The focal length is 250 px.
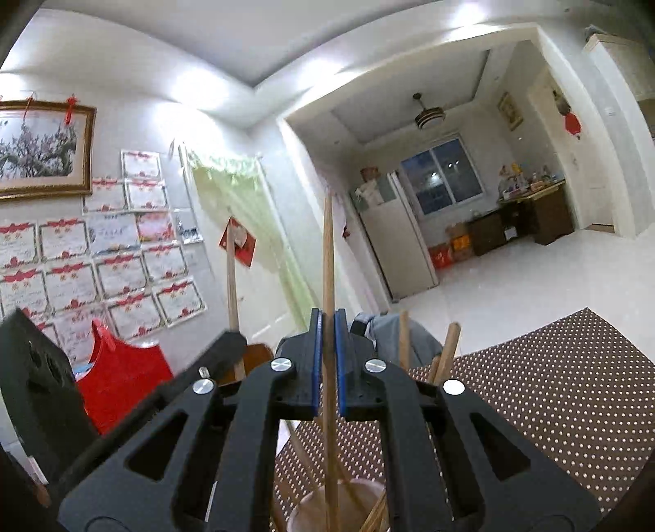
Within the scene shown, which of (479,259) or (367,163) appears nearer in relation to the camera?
(479,259)

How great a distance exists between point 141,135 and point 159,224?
2.033 feet

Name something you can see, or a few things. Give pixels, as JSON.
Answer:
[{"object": "red bag", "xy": [123, 372]}, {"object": "pink cup", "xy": [364, 491]}, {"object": "brown dotted placemat", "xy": [552, 388]}]

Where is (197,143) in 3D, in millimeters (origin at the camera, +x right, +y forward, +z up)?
(-978, 1581, 815)

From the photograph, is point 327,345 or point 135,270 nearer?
point 327,345

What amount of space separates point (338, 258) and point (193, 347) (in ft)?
4.719

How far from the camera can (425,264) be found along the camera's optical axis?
3.405 m

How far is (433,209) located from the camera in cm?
437.4

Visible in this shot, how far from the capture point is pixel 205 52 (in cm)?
123.7

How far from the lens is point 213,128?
180.4 cm

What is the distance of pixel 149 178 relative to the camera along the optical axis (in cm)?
112.2

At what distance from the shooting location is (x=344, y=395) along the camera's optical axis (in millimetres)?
69

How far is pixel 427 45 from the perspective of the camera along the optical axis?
1609mm

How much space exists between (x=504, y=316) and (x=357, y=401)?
2.205 meters

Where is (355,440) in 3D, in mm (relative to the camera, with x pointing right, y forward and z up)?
(41, 299, -281)

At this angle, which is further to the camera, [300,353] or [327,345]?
[327,345]

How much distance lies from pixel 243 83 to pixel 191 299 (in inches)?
68.22

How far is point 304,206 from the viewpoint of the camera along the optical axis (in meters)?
2.232
